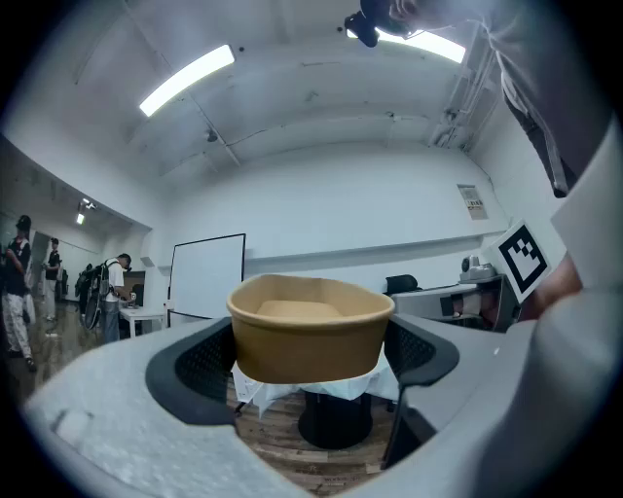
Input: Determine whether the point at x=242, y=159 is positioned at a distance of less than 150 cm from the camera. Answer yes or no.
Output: no
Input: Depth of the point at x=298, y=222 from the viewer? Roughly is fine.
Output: 165 cm
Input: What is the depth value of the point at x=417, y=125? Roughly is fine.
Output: 155 cm
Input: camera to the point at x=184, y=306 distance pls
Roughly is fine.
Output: 137 cm
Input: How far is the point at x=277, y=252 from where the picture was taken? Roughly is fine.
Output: 158 cm
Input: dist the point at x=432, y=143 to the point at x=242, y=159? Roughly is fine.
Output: 320 cm
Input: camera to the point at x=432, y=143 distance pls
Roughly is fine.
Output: 174 cm
